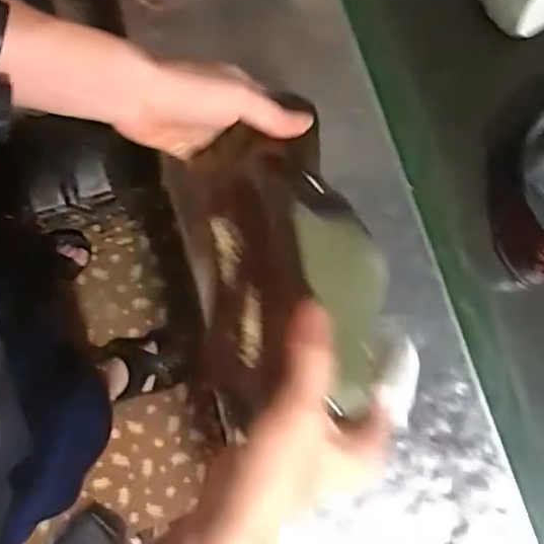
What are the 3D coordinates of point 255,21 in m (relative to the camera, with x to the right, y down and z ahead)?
(-0.017, -0.266, 0.649)

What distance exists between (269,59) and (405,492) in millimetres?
436

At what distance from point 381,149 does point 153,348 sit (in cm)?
84.9

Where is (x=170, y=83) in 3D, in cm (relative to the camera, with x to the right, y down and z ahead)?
(-6.5, -12.4, 40.3)

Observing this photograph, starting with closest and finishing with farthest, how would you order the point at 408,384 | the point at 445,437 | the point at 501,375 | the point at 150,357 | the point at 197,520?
the point at 197,520, the point at 408,384, the point at 445,437, the point at 501,375, the point at 150,357

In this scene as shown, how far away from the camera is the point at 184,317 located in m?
1.408

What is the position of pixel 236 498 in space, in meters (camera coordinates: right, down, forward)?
(-0.019, 0.119, 0.361)

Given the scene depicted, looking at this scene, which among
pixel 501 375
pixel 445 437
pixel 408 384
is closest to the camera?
pixel 408 384

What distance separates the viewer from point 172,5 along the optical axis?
65.2 cm

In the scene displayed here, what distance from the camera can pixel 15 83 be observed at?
0.388 meters

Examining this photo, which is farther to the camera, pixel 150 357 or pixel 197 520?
pixel 150 357

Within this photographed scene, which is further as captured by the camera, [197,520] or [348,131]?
[348,131]

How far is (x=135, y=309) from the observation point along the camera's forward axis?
4.642 feet

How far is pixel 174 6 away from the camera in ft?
2.136

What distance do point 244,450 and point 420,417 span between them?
27.3 centimetres

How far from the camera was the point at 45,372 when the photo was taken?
1392 mm

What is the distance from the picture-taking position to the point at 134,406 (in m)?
1.372

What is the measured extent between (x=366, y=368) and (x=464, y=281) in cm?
27.5

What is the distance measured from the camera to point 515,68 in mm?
664

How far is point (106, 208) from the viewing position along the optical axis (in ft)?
4.781

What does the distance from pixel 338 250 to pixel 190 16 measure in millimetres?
371

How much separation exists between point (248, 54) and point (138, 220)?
0.937 meters
